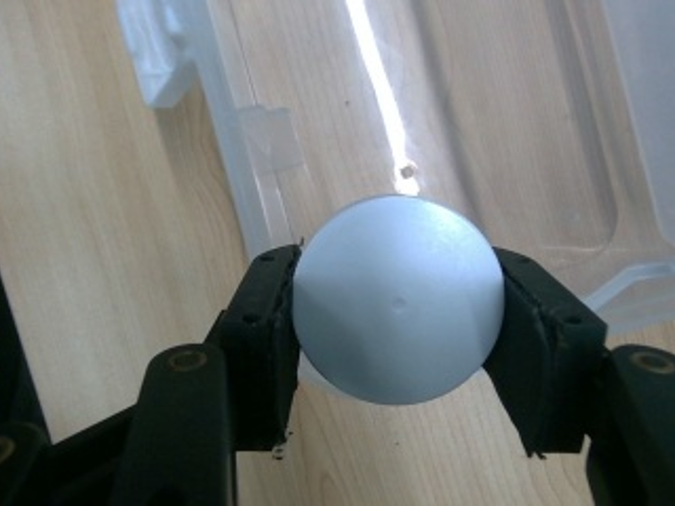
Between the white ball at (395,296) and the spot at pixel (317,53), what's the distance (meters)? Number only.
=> 0.197
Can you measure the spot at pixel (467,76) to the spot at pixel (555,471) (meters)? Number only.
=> 0.221
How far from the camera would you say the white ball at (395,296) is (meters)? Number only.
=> 0.085
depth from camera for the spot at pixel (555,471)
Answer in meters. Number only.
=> 0.248
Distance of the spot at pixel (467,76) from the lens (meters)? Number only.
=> 0.244
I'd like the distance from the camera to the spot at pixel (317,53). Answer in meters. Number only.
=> 0.244
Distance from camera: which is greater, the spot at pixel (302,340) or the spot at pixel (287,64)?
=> spot at pixel (287,64)
